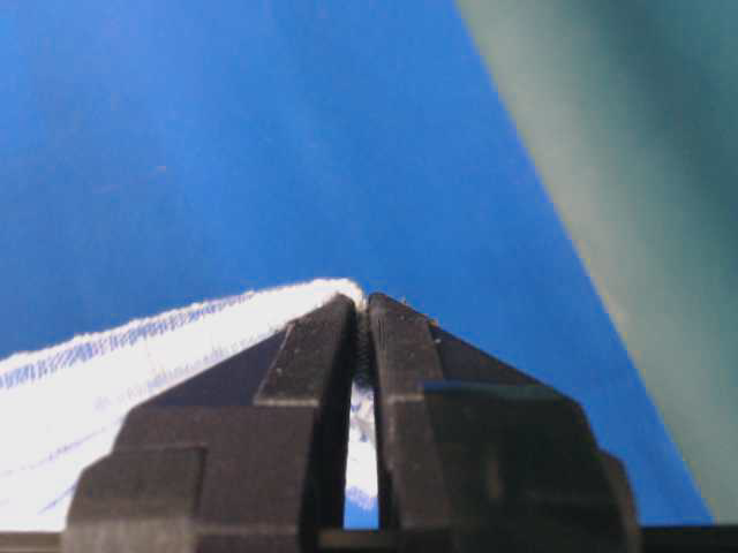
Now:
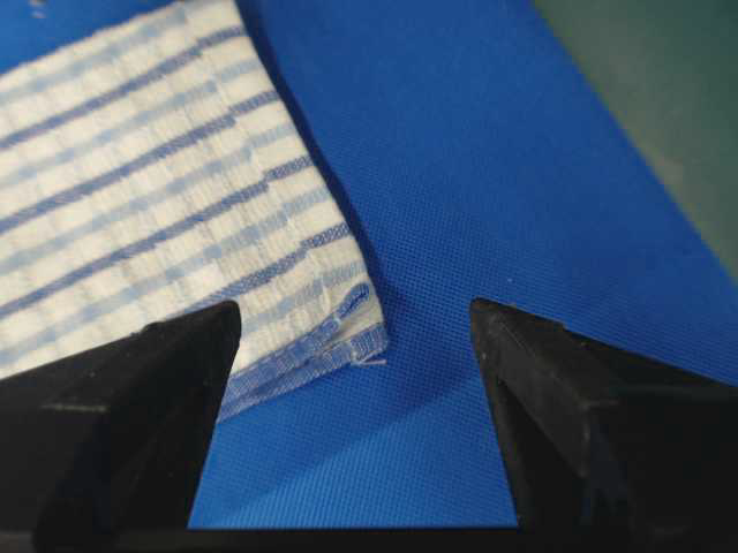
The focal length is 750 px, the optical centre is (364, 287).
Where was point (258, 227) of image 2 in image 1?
hidden
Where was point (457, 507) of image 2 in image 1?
out of view
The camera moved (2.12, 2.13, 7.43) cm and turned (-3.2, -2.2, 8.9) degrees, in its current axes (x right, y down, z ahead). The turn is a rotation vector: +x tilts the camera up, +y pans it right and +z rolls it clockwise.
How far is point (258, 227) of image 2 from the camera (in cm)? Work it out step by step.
Match in image 1: hidden, so can't triangulate
Depth by eye ≈ 23.2 cm
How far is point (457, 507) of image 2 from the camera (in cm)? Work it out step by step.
Match in image 1: out of view, so can't triangulate
Depth by eye ≈ 20.9 cm
